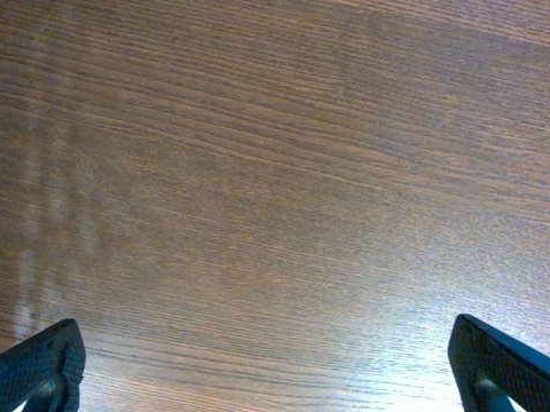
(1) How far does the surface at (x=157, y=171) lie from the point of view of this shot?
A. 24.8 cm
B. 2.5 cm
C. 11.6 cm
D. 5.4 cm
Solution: A
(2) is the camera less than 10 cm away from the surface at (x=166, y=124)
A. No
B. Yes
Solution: A
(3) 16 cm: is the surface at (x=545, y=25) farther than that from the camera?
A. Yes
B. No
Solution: A
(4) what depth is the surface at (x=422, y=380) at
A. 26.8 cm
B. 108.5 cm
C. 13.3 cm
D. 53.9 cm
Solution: A
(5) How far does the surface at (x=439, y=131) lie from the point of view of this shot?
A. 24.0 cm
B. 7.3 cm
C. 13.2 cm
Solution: A
